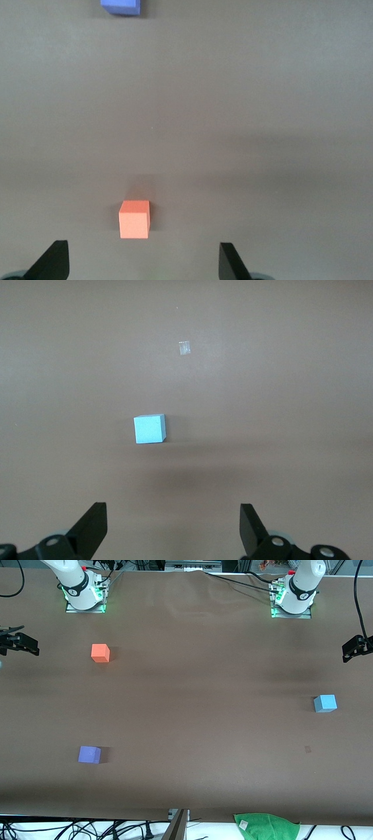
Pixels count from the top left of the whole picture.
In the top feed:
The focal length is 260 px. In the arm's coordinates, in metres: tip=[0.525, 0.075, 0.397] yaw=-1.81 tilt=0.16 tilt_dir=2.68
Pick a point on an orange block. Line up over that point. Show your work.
Orange block: at (133, 220)
Spot straight below the gripper: (162, 132)
Gap right in the picture ≈ -0.062 m
Gap up in the picture ≈ -0.183 m
Picture right, in the arm's axes = (cos(yaw), sin(yaw)) = (cos(-1.81), sin(-1.81)) = (-0.237, -0.972)
Picture up, in the arm's axes = (-sin(yaw), cos(yaw)) = (0.972, -0.237)
Move = gap right * picture right + gap up * picture up = -0.062 * (-0.237, -0.972) + (-0.183) * (0.972, -0.237) = (-0.163, 0.104) m
Goal = tip + move = (0.525, 0.075) + (-0.163, 0.104) = (0.362, 0.179) m
Distance to move = sqrt((-0.163)^2 + 0.104^2) = 0.193 m
Lined up before the move (within 0.02 m)? 0.193 >= 0.02, so no
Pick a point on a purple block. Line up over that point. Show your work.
Purple block: at (120, 4)
Spot straight below the gripper: (162, 132)
Gap right in the picture ≈ -0.065 m
Gap up in the picture ≈ 0.228 m
Picture right, in the arm's axes = (cos(yaw), sin(yaw)) = (cos(-1.81), sin(-1.81)) = (-0.237, -0.972)
Picture up, in the arm's axes = (-sin(yaw), cos(yaw)) = (0.972, -0.237)
Move = gap right * picture right + gap up * picture up = -0.065 * (-0.237, -0.972) + 0.228 * (0.972, -0.237) = (0.237, 0.009) m
Goal = tip + move = (0.525, 0.075) + (0.237, 0.009) = (0.762, 0.084) m
Distance to move = sqrt(0.237^2 + 0.009^2) = 0.237 m
Lined up before the move (within 0.02 m)? 0.237 >= 0.02, so no
